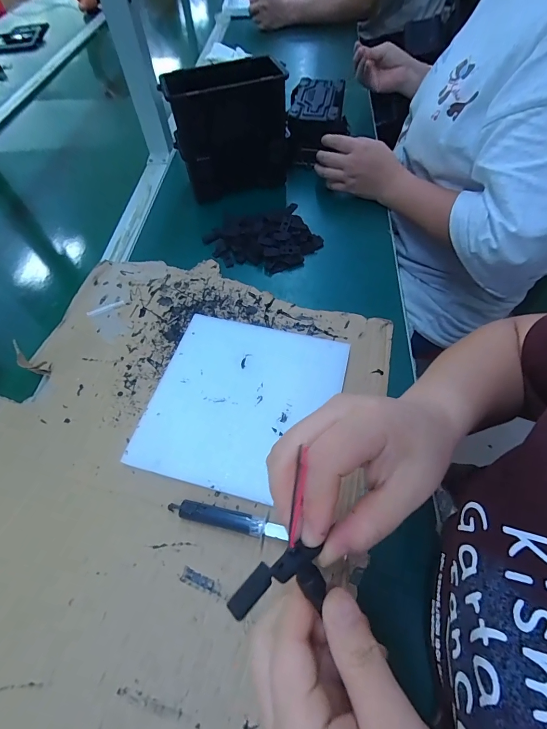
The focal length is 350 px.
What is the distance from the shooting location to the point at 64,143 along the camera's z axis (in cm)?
77.3

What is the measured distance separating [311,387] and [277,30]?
119.5 cm

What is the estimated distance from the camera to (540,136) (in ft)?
1.232

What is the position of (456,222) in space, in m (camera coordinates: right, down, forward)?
(0.240, -0.187, 0.456)

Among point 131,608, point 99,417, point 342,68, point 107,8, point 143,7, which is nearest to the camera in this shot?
point 131,608

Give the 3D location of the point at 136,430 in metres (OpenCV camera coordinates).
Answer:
(-0.145, 0.070, 0.367)

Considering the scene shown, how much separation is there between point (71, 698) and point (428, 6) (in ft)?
5.438

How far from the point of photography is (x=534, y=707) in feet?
0.511

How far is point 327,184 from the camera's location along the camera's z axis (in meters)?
0.579

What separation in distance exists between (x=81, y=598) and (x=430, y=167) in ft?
2.190

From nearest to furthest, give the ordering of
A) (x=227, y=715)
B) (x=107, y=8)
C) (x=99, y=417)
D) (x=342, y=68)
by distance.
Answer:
(x=227, y=715) < (x=99, y=417) < (x=107, y=8) < (x=342, y=68)

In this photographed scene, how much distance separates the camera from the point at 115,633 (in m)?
0.268

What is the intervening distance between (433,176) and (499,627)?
56.3 cm

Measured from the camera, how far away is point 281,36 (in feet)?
3.369

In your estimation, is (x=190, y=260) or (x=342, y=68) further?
(x=342, y=68)

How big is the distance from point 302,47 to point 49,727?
1.453 metres

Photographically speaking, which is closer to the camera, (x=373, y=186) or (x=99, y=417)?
(x=99, y=417)

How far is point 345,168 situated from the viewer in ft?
1.772

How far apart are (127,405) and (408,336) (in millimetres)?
348

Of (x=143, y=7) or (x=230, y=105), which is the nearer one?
(x=230, y=105)

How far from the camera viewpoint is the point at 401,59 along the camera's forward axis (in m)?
0.654

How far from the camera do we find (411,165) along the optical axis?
552 mm

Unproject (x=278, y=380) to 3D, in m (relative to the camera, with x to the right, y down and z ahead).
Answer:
(0.005, 0.018, 0.393)
